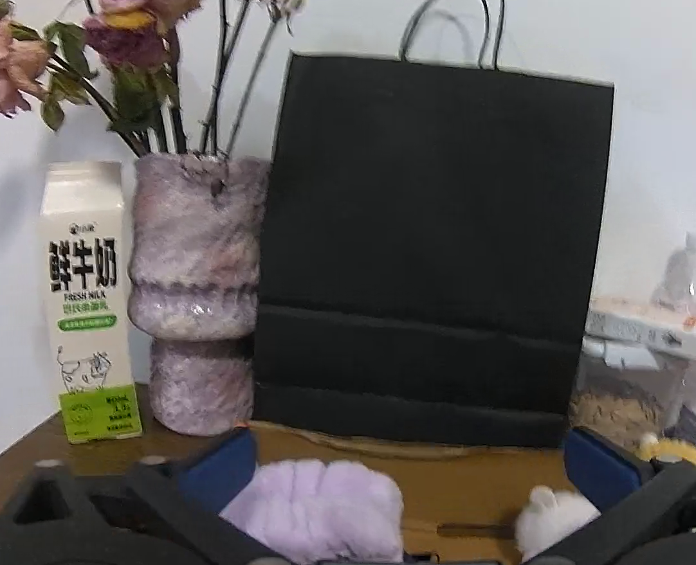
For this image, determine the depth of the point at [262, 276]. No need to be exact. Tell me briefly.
Maybe 369 mm.

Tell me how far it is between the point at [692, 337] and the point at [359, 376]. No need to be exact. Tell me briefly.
They're about 267 mm apart.

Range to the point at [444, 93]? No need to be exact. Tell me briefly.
Approximately 328 mm.

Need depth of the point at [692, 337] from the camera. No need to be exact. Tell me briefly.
298 mm, roughly.

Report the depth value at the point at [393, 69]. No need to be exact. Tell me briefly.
Looks like 334 mm.

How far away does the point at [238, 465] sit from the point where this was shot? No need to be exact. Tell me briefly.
123 mm or so.

